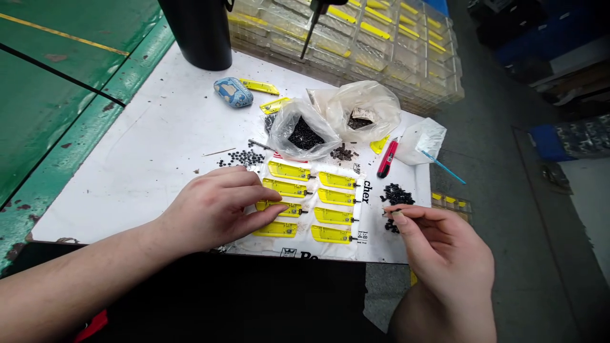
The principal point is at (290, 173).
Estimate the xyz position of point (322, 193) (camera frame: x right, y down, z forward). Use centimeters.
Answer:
(5.7, 4.8, 26.6)

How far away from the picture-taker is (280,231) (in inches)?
9.16

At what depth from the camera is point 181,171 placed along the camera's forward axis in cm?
22.0

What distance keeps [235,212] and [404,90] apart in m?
0.501

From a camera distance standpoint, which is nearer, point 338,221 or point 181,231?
point 181,231

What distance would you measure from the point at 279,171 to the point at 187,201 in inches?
5.73

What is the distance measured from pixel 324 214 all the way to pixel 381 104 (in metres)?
0.322

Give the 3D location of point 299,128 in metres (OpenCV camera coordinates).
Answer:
(0.019, -0.113, 0.284)

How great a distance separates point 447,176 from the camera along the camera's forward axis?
5.439ft

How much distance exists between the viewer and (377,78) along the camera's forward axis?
1.077 ft

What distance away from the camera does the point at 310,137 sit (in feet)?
0.948

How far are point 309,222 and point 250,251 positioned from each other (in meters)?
0.103

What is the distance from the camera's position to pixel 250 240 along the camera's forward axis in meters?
0.221

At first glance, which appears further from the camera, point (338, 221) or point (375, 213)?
point (375, 213)

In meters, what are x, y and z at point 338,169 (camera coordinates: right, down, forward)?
(0.094, -0.010, 0.289)

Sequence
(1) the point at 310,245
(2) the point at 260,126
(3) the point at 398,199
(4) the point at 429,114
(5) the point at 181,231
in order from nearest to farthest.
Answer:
(5) the point at 181,231, (1) the point at 310,245, (2) the point at 260,126, (3) the point at 398,199, (4) the point at 429,114

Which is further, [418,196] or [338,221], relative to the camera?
[418,196]

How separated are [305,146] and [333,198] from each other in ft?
0.454

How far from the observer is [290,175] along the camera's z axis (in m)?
0.261

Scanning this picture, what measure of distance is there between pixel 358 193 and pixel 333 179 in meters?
0.064

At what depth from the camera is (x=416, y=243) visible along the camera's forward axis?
0.189 metres

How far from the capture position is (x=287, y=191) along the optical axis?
0.252 meters

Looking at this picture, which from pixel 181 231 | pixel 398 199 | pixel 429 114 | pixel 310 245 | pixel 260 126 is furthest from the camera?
pixel 429 114
